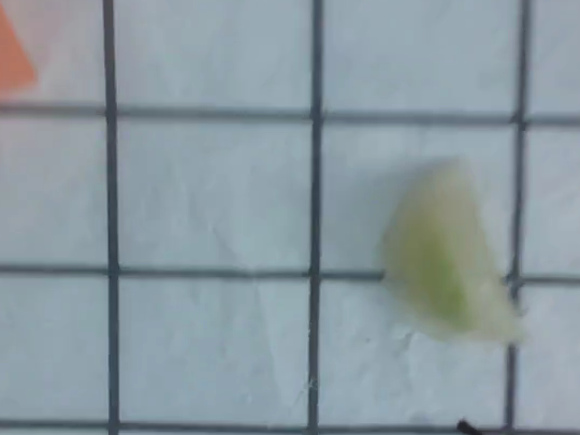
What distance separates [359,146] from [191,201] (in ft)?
0.137

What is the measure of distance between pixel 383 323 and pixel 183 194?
5.8cm

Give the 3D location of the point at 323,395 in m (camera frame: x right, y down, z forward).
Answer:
(0.008, 0.044, 0.235)

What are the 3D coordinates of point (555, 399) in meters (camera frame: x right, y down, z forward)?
(0.065, 0.045, 0.240)

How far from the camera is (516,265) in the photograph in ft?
0.776

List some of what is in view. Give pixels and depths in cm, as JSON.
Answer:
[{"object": "green dumpling", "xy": [445, 260], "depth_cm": 23.5}]

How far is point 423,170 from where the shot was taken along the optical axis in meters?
0.233

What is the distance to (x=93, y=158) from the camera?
226 mm

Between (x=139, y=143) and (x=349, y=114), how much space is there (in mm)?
50

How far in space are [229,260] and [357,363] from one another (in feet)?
0.132

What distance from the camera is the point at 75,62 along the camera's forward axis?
0.225 meters

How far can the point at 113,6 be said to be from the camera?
0.225 metres

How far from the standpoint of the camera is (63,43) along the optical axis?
0.224 meters

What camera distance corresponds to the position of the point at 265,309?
0.232 meters

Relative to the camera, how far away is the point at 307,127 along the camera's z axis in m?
0.230
